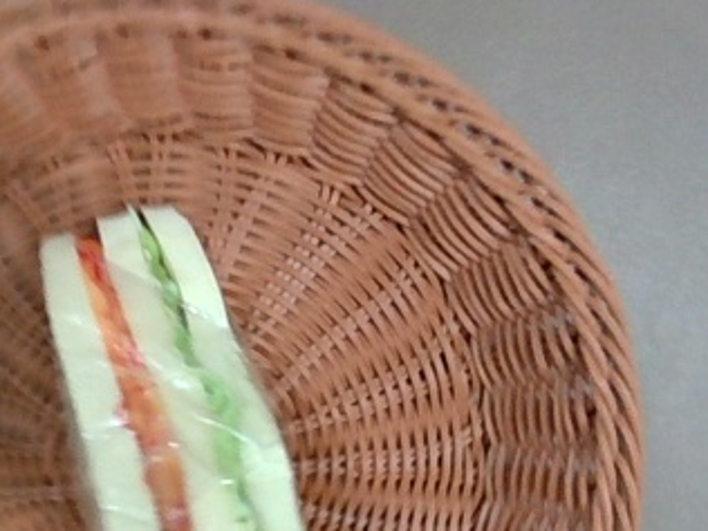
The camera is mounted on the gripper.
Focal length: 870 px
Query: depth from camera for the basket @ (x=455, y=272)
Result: 28.9 cm
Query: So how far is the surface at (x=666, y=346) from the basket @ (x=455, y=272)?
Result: 8.6 cm
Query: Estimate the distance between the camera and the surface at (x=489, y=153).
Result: 25.6 cm
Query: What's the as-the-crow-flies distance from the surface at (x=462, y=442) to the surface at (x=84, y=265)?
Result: 14.2 cm
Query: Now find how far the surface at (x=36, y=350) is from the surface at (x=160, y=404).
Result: 9.3 cm
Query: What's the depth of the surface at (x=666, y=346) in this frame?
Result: 31.9 cm
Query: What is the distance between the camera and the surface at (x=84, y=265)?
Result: 24.1 cm
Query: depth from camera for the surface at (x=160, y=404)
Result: 21.1 cm
